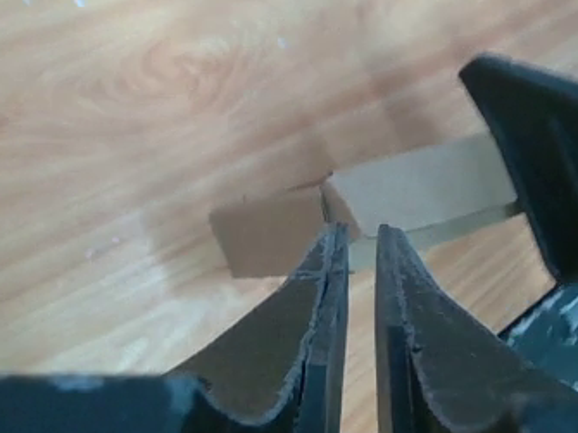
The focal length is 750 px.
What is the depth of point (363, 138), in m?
0.33
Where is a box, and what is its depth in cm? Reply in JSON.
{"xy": [437, 192], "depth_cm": 23.3}
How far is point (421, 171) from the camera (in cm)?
23.3
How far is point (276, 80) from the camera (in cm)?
31.0
